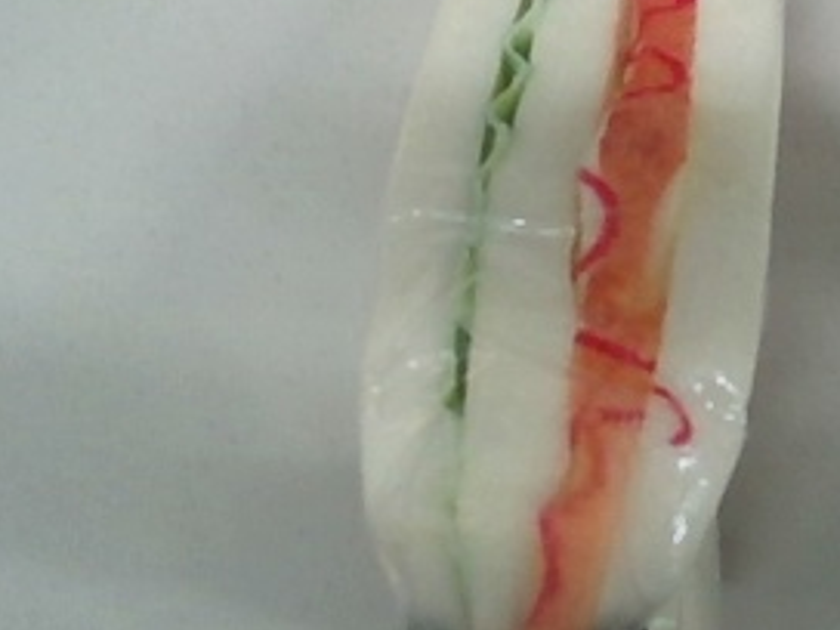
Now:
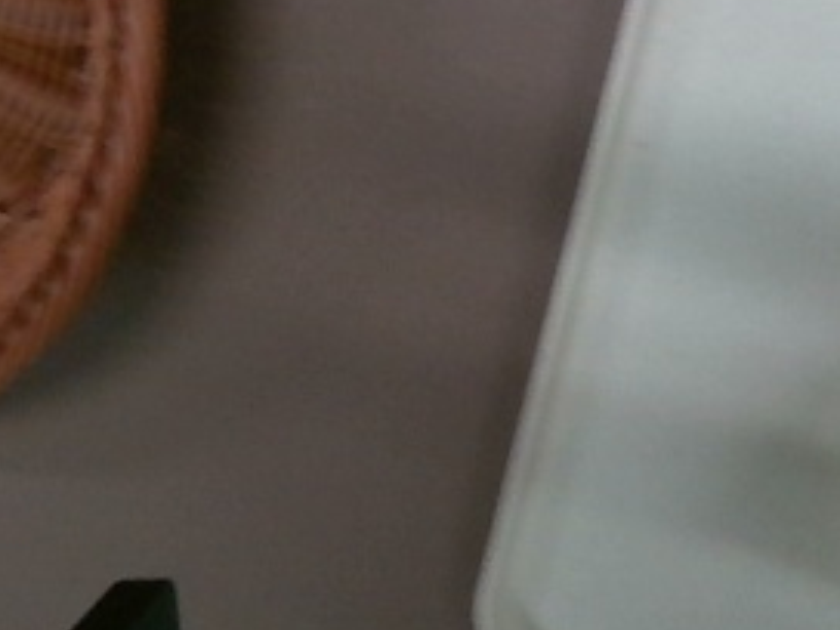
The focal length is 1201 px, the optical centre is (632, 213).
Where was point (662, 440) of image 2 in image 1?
out of view
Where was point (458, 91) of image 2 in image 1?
out of view
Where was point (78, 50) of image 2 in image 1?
out of view
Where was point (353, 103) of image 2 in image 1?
out of view
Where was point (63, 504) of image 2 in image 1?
out of view
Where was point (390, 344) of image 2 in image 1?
out of view
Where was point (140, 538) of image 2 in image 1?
out of view
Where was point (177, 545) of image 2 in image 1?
out of view
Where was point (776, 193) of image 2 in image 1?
out of view
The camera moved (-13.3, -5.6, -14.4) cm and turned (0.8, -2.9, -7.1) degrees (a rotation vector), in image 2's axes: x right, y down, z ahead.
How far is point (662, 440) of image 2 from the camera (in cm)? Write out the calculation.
In image 1: out of view, so can't triangulate
Depth by eye ≈ 38.1 cm
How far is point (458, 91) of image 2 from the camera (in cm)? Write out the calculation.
In image 1: out of view, so can't triangulate
Depth by eye ≈ 36.4 cm
